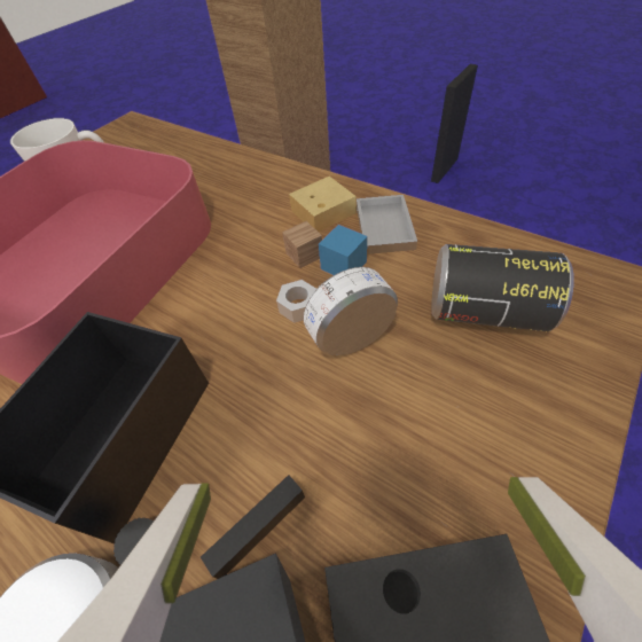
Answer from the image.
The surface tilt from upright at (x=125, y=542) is 90°.
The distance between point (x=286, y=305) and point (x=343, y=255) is 8.2 cm.
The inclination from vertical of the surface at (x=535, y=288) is 49°.
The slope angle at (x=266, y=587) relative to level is 17°.
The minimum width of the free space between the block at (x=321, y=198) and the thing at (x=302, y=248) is 1.9 cm.
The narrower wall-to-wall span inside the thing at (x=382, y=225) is 5.4 cm.
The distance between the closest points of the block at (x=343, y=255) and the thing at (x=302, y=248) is 1.0 cm.
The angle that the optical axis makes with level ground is 52°.
